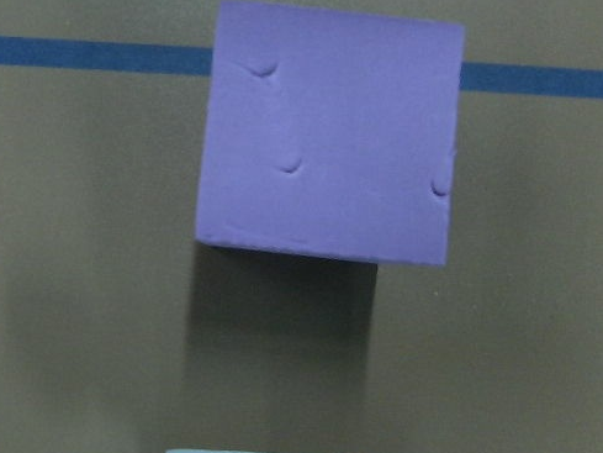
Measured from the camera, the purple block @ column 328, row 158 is 13.9 centimeters away.
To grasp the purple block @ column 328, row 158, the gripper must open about 6.0 centimeters.
